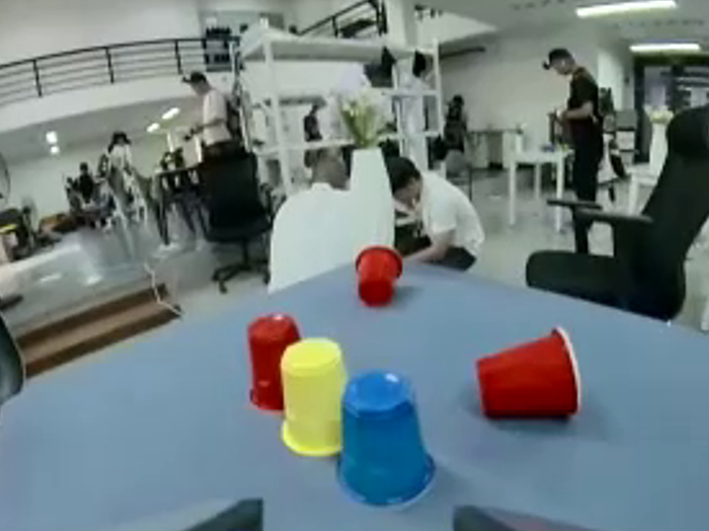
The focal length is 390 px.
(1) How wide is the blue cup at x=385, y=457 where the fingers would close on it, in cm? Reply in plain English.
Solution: From the image, the width of the blue cup at x=385, y=457 is estimated at 5.1 cm.
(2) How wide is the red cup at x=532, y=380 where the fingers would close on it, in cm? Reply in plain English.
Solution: From the image, the width of the red cup at x=532, y=380 is estimated at 8.1 cm.
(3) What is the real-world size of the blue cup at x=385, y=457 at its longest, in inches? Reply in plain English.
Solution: A ruler laid along the blue cup at x=385, y=457 would read about 3.6 in.
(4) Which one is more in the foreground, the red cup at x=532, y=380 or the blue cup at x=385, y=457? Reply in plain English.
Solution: In the comparison between the red cup at x=532, y=380 and the blue cup at x=385, y=457, the closer to the camera is the blue cup.
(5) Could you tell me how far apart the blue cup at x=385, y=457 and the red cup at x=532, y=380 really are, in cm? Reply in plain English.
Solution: The direct distance between the blue cup at x=385, y=457 and the red cup at x=532, y=380 works out to 13.8 cm.
